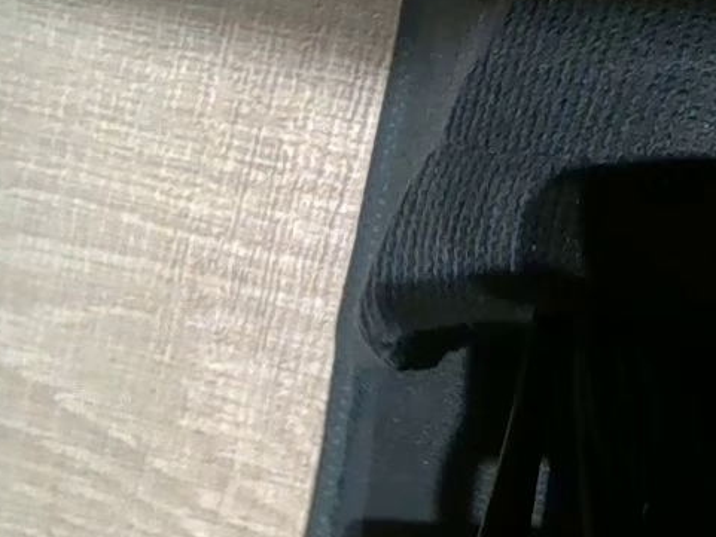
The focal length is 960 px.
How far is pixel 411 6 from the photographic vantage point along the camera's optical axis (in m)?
0.17

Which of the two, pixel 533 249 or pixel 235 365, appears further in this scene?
pixel 235 365

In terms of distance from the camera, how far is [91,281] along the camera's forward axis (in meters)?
0.20

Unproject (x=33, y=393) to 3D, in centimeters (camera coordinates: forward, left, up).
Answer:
(20.3, 6.2, -2.5)

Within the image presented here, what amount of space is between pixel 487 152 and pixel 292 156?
0.161 ft

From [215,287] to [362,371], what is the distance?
0.03 m

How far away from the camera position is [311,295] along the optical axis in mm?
182

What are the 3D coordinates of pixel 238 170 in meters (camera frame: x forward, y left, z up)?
(0.184, 0.020, 0.018)

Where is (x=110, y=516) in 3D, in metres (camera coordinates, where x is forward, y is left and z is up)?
(0.201, 0.048, -0.050)

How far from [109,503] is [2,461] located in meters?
0.02

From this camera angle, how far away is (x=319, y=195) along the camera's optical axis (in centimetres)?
18.0

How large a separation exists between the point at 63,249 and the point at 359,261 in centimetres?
5.9

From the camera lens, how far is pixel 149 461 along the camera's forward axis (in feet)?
0.65

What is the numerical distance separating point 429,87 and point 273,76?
1.29 inches

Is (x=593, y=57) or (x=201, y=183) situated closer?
(x=593, y=57)

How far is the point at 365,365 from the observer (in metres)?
0.18

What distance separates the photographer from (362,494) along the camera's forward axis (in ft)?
0.59

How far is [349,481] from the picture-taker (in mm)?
182

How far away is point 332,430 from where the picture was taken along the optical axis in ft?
0.60

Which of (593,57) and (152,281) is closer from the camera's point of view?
(593,57)

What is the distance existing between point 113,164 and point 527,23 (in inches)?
3.47
